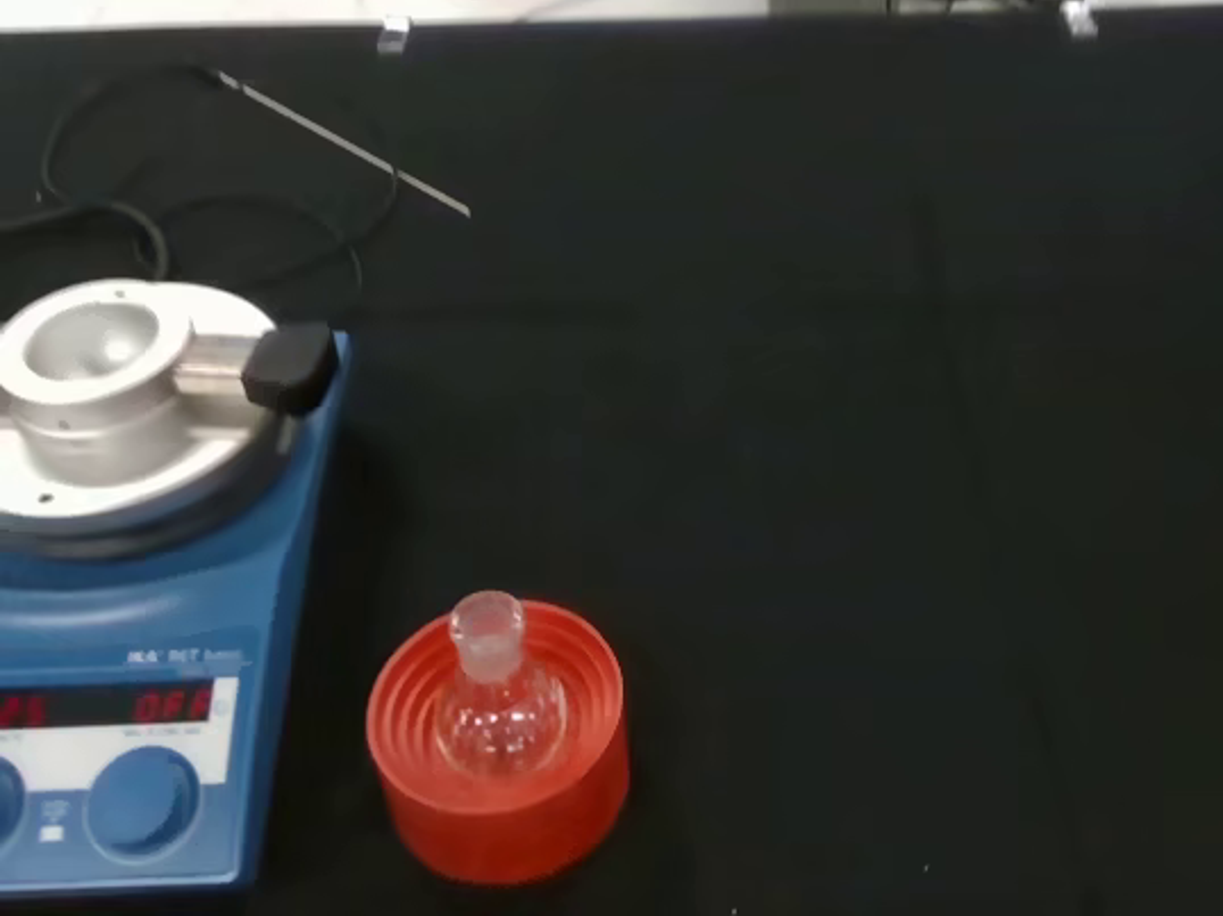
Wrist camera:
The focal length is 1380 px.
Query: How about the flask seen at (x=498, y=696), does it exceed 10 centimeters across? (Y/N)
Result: N
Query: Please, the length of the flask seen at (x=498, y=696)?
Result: 6.7 centimeters
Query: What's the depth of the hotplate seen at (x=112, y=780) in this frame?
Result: 49.4 centimeters
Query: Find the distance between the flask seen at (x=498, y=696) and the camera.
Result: 50.6 centimeters
